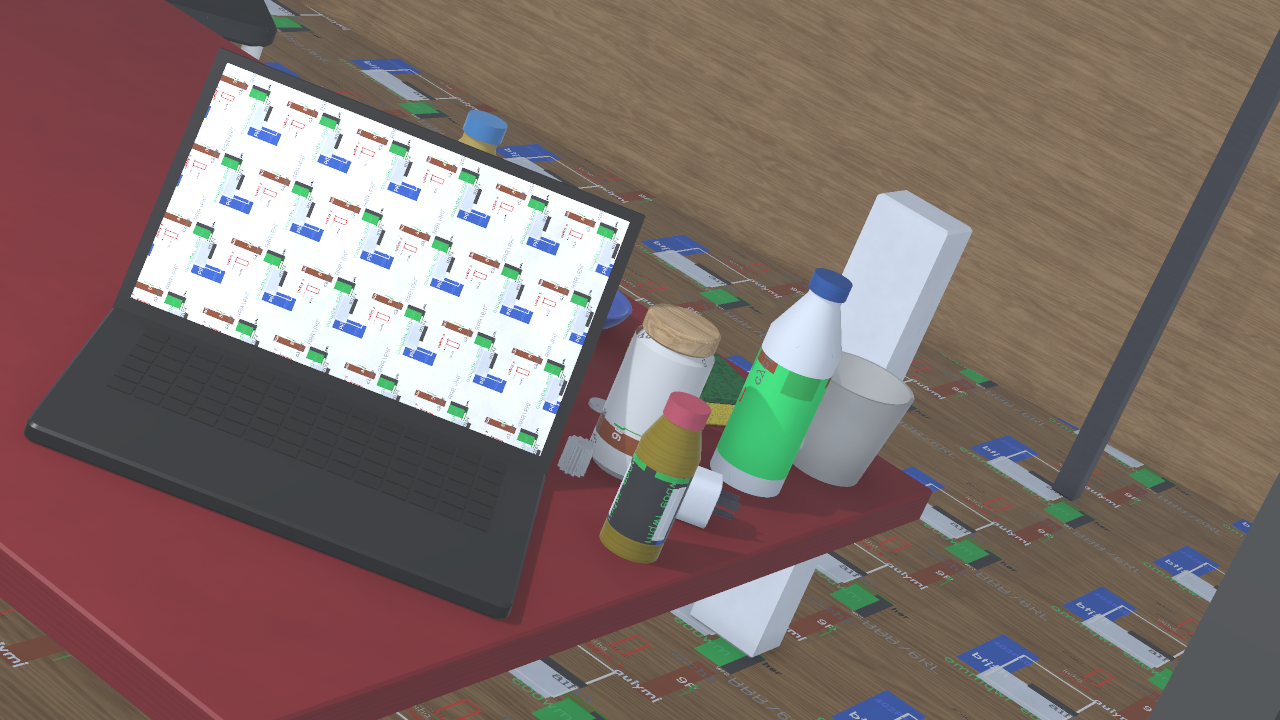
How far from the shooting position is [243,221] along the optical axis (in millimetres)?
1824

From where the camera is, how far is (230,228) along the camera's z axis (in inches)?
71.74

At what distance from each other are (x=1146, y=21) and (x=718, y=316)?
0.91 m

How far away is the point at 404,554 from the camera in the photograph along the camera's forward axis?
1.64 meters

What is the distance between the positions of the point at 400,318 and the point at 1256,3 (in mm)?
3006

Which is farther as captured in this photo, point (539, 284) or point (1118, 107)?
point (1118, 107)

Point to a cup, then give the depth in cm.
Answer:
(852, 421), 201.0 cm

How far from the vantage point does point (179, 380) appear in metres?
1.74

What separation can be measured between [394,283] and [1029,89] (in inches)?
119.61

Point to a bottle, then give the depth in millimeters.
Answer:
(784, 389), 1932 millimeters

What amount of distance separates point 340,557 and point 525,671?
5.221ft

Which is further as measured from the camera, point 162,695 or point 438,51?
point 438,51

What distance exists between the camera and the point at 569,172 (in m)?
5.00

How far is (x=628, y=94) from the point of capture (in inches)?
198.84

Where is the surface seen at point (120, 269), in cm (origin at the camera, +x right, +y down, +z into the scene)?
(-37.6, -6.5, 189.6)

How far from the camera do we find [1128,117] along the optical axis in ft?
15.23

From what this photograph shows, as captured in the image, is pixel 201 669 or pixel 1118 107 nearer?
pixel 201 669

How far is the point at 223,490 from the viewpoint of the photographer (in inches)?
64.04

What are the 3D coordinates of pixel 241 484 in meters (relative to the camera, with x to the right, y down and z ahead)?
(-0.250, 0.078, 1.643)
